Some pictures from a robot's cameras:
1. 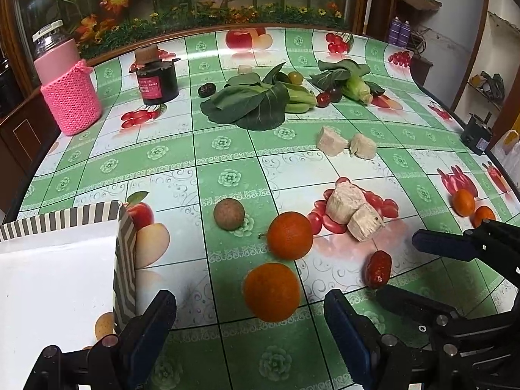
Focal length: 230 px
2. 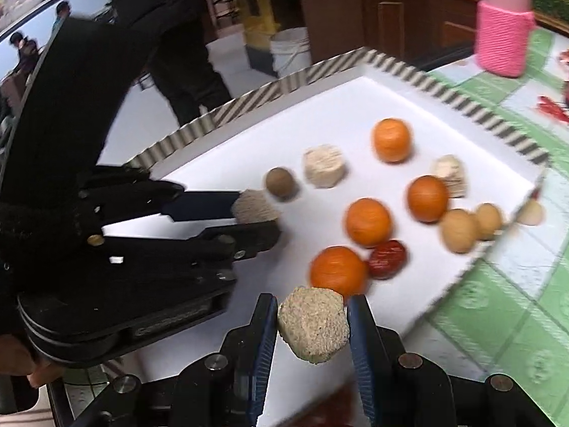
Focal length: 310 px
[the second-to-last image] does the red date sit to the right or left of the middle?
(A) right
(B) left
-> (A) right
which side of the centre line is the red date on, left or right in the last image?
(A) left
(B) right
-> (B) right
